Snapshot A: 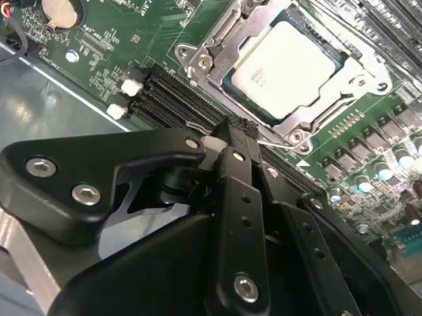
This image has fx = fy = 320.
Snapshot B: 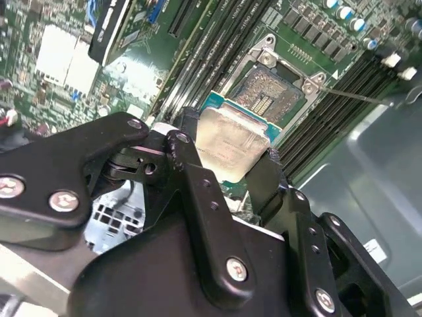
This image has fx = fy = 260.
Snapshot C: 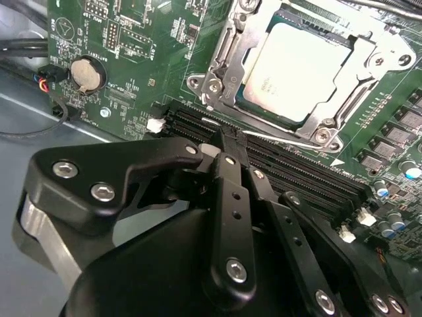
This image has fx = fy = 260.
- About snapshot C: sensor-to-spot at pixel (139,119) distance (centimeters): 18.0
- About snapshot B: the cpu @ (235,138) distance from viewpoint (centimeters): 14.5
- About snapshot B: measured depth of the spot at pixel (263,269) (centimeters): 7.5
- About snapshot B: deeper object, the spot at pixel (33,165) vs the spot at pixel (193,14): spot at pixel (193,14)
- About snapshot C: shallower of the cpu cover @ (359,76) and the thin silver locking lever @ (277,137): cpu cover
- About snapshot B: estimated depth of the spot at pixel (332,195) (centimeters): 24.0
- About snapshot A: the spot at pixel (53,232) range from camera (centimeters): 6.7
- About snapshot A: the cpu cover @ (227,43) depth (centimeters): 16.0
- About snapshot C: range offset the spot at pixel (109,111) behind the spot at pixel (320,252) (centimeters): 8.3
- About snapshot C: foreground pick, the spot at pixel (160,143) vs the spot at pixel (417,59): spot at pixel (160,143)
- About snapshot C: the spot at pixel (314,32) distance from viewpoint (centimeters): 12.4
